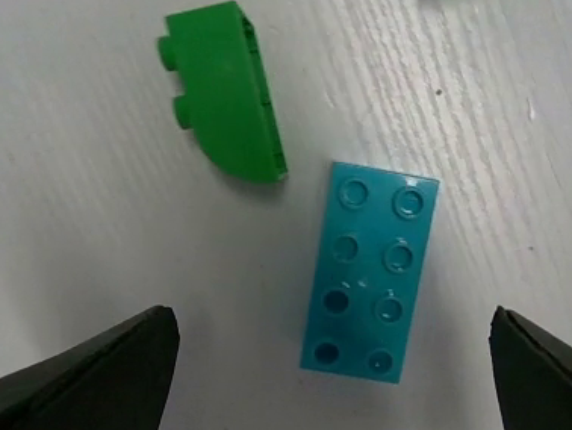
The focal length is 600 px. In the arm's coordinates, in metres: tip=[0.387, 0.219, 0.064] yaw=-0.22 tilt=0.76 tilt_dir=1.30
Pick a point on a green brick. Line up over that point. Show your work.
Green brick: pixel (211, 46)
Where the gripper would land: (332, 301)
Error right in the image ≈ -0.031 m
Error up in the image ≈ 0.070 m
Image right, in the arm's axes = (cos(yaw), sin(yaw)) = (cos(-0.22), sin(-0.22)) = (0.976, -0.218)
Image up, in the arm's axes = (-sin(yaw), cos(yaw)) = (0.218, 0.976)
Move = error right × image right + error up × image up = -0.031 × (0.976, -0.218) + 0.070 × (0.218, 0.976) = (-0.015, 0.075) m
Target = tip + move = (0.387, 0.219) + (-0.015, 0.075) = (0.372, 0.294) m
Length of the move = √((-0.015)² + 0.075²) = 0.076 m
Lined up to begin with (within 0.02 m)? 0.076 ≥ 0.02, so no
